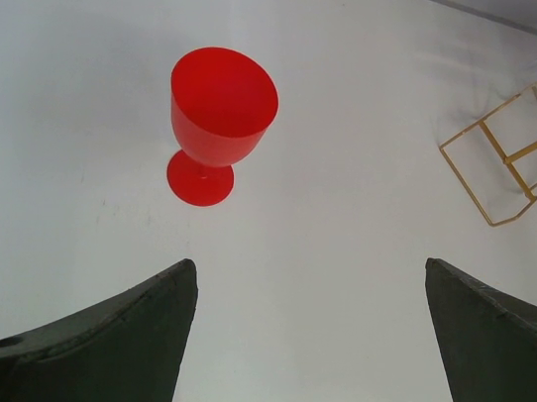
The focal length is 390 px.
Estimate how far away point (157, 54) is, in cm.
46.3
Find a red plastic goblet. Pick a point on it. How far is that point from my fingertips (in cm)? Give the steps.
Where the fingertips would meet: pixel (310, 268), depth ≈ 14.9 cm
Red plastic goblet: pixel (224, 95), depth ≈ 33.0 cm
Ahead = object depth − fingertip depth = 33.0 − 14.9 = 18.1 cm
Right of the fingertips ≈ -7.6 cm
Down from the fingertips ≈ -12.6 cm
Distance = √(ahead² + right² + down²) = √(18.1² + (-7.6)² + (-12.6)²) = 23.3 cm
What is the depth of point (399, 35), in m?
0.637
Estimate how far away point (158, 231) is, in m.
0.410
